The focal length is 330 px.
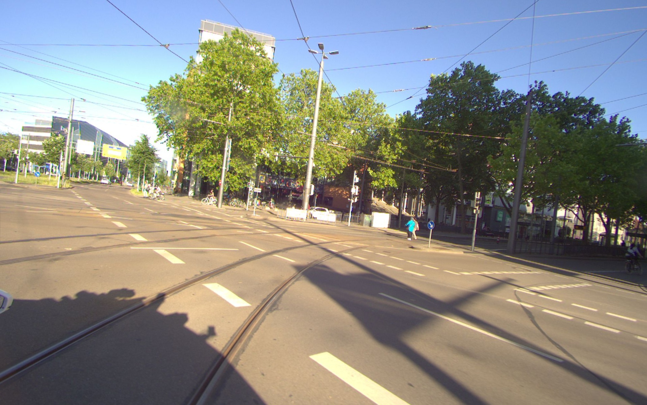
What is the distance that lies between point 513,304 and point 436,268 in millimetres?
3943

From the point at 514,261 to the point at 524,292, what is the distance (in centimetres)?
1038

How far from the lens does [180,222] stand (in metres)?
15.2

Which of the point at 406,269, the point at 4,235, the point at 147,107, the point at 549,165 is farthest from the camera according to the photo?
the point at 147,107

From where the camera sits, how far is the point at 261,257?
28.7ft

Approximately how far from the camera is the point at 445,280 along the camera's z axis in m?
8.96

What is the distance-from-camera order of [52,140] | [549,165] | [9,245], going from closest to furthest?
[9,245]
[549,165]
[52,140]

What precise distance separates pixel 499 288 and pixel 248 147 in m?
34.5

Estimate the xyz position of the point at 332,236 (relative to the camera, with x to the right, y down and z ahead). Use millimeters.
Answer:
(386, 1292, 17778)

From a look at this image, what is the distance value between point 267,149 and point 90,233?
108 ft

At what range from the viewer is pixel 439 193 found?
62.0 m

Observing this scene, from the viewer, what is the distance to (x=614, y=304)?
30.0 ft

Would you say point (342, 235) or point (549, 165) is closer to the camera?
point (342, 235)

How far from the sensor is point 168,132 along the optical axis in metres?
41.7

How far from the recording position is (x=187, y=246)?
8896mm

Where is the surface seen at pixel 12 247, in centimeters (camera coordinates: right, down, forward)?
(-591, 66, 631)

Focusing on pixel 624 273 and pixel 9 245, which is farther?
pixel 624 273

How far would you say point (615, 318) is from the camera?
7.27m

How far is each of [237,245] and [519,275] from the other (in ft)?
33.6

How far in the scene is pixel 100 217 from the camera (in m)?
13.2

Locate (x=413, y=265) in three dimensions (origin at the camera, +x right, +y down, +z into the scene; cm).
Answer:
(297, 172, 1109)

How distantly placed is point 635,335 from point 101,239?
1158cm

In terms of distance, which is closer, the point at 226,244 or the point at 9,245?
the point at 9,245
